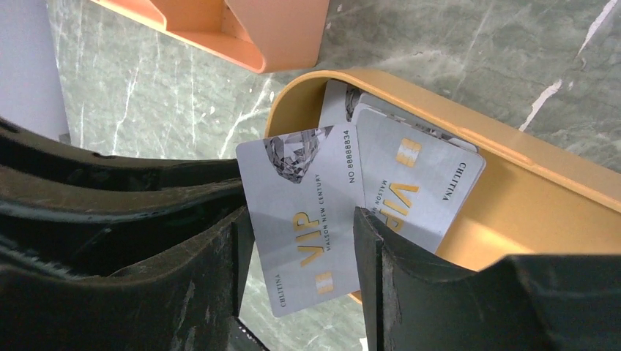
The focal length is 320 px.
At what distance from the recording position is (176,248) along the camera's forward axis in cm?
9.5

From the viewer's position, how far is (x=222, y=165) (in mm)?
167

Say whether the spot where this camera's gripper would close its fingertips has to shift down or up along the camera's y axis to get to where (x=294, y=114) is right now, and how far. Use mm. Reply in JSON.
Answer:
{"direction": "up", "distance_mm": 49}

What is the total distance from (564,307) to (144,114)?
0.358m

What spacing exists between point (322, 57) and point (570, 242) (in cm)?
14.9

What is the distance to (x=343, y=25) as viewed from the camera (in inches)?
6.54

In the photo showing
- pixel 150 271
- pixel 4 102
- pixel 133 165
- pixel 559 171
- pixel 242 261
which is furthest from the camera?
pixel 4 102

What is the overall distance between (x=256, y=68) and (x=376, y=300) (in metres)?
0.119

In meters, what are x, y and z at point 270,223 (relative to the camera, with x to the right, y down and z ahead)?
(-0.020, 0.022, 0.140)

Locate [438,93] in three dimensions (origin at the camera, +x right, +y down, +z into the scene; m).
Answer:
(0.058, -0.038, 0.149)

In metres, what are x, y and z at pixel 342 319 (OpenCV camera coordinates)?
(0.020, 0.111, 0.241)

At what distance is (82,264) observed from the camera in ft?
0.330

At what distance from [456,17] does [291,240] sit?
0.397 ft

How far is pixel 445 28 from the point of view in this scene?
13.9 centimetres

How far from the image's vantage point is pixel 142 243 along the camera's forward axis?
118 mm

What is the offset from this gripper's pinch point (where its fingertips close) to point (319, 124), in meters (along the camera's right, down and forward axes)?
(0.008, -0.045, 0.020)

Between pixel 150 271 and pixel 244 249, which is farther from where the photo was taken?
pixel 244 249

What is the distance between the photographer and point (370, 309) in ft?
0.330

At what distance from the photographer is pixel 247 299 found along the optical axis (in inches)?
12.40

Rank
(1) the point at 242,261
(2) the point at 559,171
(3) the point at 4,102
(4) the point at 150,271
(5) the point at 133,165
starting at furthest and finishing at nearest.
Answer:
1. (3) the point at 4,102
2. (5) the point at 133,165
3. (1) the point at 242,261
4. (2) the point at 559,171
5. (4) the point at 150,271

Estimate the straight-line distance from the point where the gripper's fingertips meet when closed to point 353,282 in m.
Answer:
0.046

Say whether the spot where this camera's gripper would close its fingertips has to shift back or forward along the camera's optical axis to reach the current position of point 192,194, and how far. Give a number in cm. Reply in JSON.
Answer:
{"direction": "back", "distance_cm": 2.0}

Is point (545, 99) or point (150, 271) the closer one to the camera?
point (150, 271)

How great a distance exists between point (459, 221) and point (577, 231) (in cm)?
4.6

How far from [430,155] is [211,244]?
89 millimetres

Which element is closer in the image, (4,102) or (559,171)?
(559,171)

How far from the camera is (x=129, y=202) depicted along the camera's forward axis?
0.371 feet
